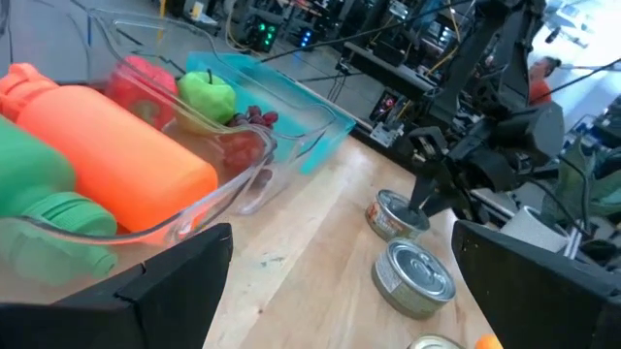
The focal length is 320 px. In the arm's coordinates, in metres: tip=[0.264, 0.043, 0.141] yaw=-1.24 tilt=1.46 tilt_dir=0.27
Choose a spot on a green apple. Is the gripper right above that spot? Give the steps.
Green apple: at (206, 92)
Spot straight below the gripper: below the image
Offset right in the image ~ -0.118 m
Offset up in the image ~ 0.294 m
Image right, in the arm's axes = (cos(yaw), sin(yaw)) = (cos(-1.24), sin(-1.24)) = (0.325, -0.946)
Image up, in the arm's axes = (-sin(yaw), cos(yaw)) = (0.946, 0.325)
Move = offset right * image right + offset up * image up = -0.118 * (0.325, -0.946) + 0.294 * (0.946, 0.325) = (0.240, 0.207) m
New position = tip + move = (0.264, 0.043) + (0.240, 0.207) = (0.504, 0.250) m
Length of the move = sqrt(0.240**2 + 0.207**2) = 0.317 m
Lined up (within 0.02 m)? 0.317 >= 0.02, so no
